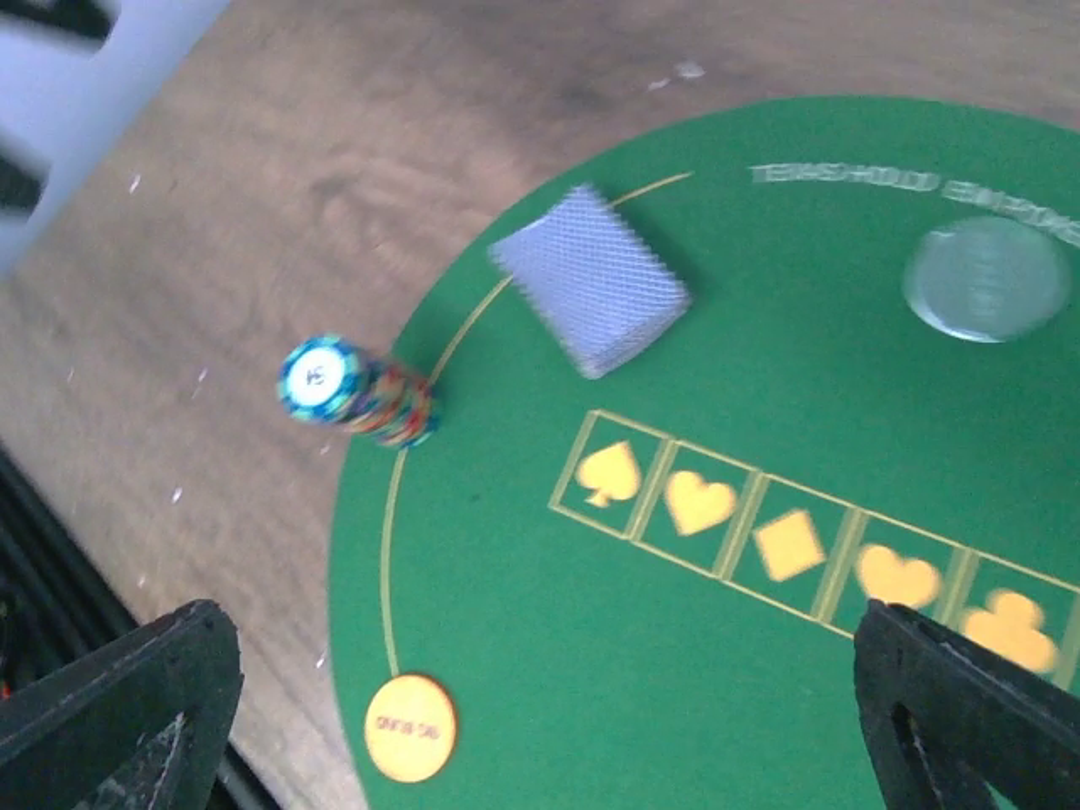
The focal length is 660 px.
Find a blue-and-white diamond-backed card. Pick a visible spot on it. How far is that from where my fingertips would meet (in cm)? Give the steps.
Where the fingertips would meet: pixel (547, 642), depth ≈ 9.5 cm
Blue-and-white diamond-backed card: pixel (594, 282), depth ≈ 33.1 cm
Ahead = object depth − fingertip depth = 33.1 − 9.5 = 23.6 cm
Right of the fingertips ≈ 2.8 cm
Down from the fingertips ≈ -9.6 cm
Total distance = √(ahead² + right² + down²) = √(23.6² + 2.8² + (-9.6)²) = 25.6 cm
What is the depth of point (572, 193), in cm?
35.3
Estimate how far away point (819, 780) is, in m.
0.273
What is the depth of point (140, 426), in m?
0.438
